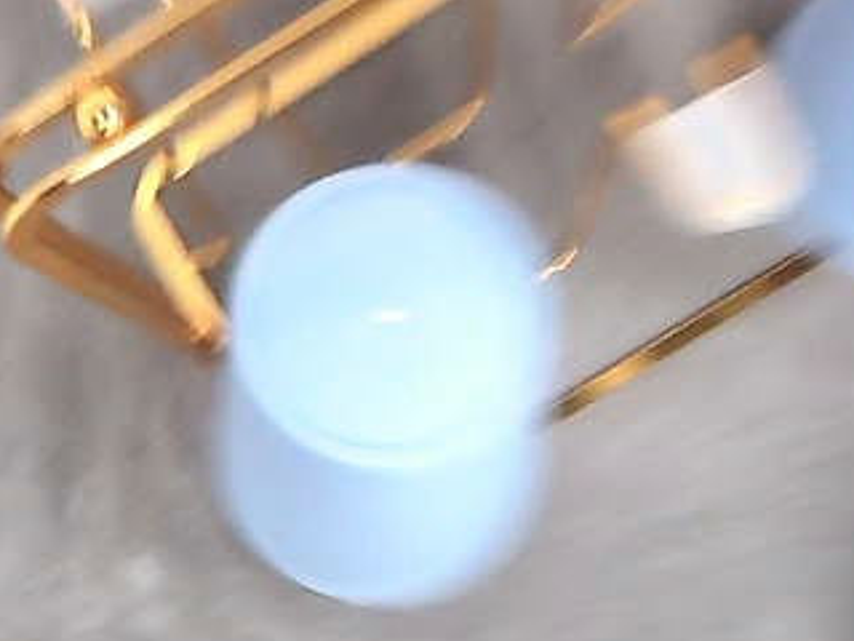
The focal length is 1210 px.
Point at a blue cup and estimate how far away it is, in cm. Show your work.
Location: (390, 305)
Endpoints: (229, 371), (545, 396)
Apparent size = √((545 − 229)² + (396 − 371)²) = 317 px
True size ≈ 6.0 cm
Distance from the camera = focal length × true size ÷ apparent size = 1210 × 6.0 ÷ 317 = 22.9 cm
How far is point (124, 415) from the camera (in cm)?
38.0
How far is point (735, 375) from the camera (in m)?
0.366
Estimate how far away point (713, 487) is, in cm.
36.5
